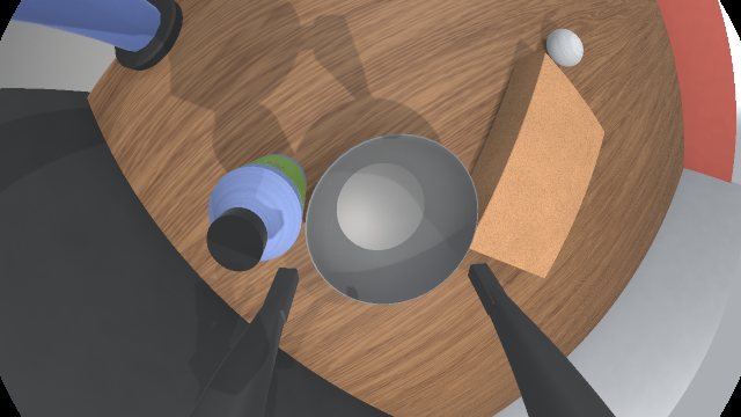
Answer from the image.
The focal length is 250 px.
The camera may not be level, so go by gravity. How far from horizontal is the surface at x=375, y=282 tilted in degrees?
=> 67 degrees
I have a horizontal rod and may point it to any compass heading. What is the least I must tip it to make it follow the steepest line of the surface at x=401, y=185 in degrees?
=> 0 degrees
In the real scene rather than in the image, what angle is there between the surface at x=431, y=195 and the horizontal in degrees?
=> 44 degrees
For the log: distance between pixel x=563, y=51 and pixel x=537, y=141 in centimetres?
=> 15.1cm
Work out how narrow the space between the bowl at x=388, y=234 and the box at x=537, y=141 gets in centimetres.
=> 0.9cm
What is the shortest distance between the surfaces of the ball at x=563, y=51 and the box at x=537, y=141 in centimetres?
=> 3.8cm
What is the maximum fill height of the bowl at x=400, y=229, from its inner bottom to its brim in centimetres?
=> 6.0cm
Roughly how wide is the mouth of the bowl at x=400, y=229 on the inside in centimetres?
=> 15.3cm
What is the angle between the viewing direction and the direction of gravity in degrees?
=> 21 degrees
